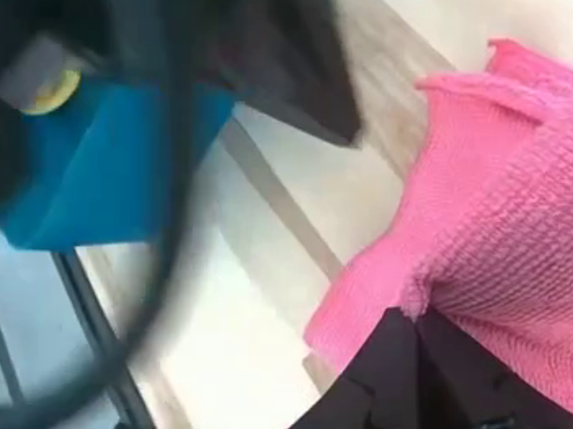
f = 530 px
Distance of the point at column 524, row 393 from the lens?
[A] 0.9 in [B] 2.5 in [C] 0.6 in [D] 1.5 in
[B]
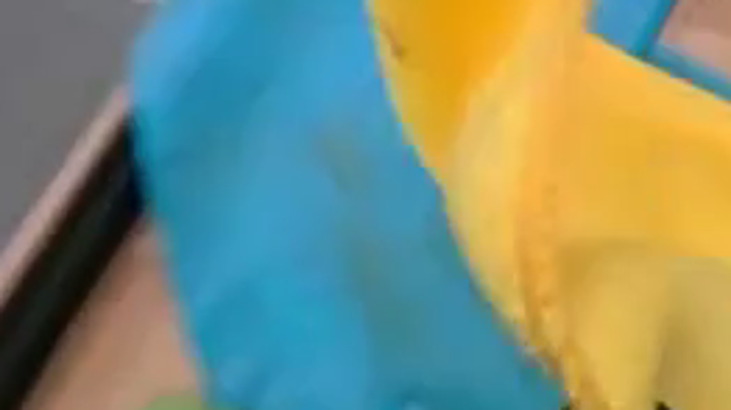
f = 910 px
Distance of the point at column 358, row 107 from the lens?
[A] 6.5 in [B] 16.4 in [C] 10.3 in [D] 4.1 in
[B]
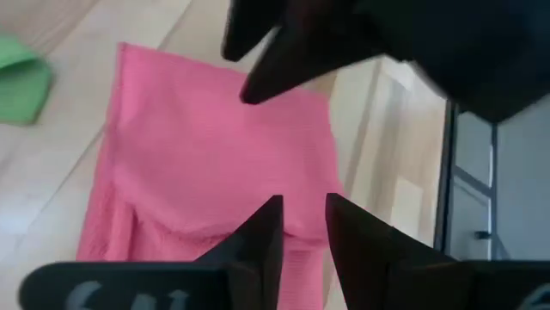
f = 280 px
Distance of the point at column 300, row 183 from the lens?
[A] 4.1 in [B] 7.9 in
[B]
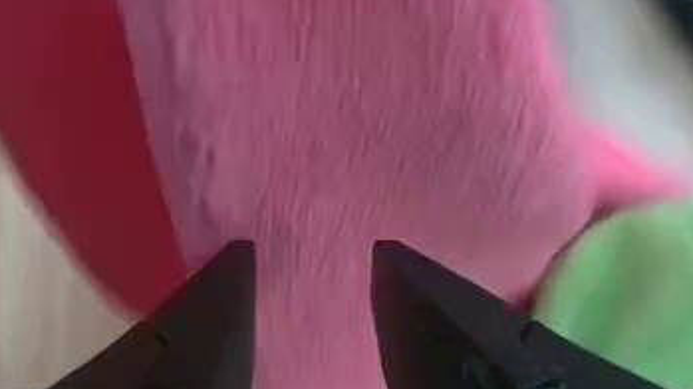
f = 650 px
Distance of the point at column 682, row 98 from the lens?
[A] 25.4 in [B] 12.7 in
[B]
